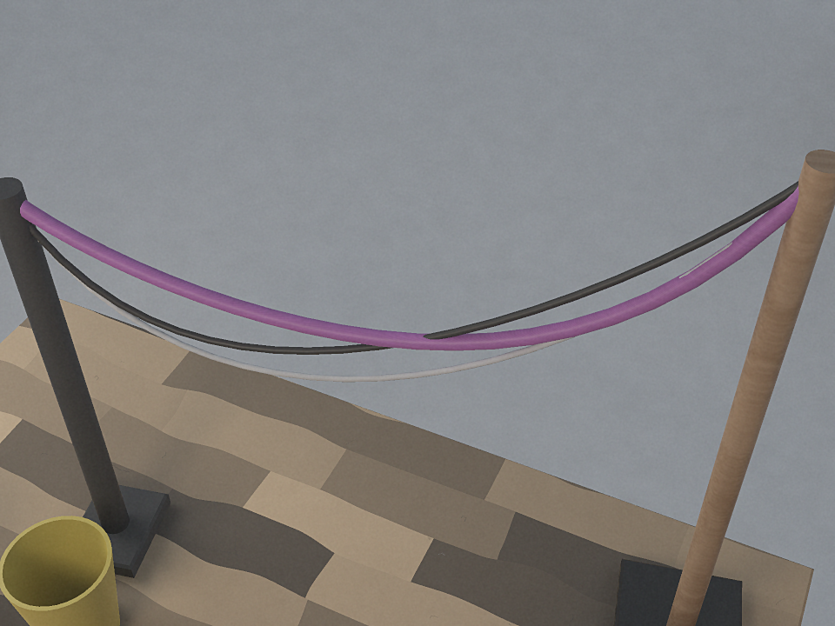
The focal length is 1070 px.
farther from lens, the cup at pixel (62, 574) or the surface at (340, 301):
The surface at (340, 301).
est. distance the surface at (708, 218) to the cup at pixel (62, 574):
183 cm.
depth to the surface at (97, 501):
78 cm.
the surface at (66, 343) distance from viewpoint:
67 cm.
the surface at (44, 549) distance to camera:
74 cm.
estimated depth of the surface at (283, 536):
82 cm.
